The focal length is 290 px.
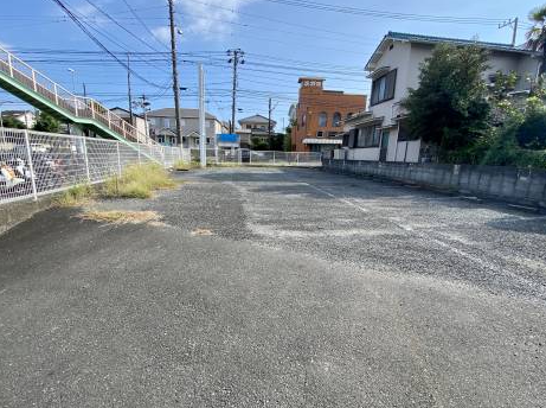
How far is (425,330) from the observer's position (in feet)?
6.64

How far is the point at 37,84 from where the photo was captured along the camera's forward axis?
1225cm

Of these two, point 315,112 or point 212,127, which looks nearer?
point 315,112

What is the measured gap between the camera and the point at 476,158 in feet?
30.5

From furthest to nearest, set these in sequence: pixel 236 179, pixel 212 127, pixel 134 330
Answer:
1. pixel 212 127
2. pixel 236 179
3. pixel 134 330

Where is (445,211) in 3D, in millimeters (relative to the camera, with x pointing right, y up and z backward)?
(3747, -181, -6326)

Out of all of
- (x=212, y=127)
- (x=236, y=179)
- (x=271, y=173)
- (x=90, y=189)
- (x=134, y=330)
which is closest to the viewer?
(x=134, y=330)

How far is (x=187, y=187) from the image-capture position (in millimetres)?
9359

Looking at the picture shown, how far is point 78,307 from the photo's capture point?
2.27 meters

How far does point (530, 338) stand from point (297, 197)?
248 inches

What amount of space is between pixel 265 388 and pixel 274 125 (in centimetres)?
5954

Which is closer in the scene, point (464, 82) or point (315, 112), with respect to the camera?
point (464, 82)

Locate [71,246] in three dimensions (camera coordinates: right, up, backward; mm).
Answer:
(-2547, -540, -3674)

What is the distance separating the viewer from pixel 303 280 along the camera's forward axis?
2.80 m

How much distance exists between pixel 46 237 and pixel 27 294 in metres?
1.80

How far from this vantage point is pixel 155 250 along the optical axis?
3581 millimetres

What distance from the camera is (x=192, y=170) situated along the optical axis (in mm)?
17859

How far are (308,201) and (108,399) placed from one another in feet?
21.1

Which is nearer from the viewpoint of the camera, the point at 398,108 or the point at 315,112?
the point at 398,108

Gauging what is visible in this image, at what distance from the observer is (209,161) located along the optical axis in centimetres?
2596

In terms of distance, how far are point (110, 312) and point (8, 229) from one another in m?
3.29

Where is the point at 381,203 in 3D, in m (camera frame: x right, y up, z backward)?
(2.72, 0.00, -7.31)

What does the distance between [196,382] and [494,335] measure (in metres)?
2.01
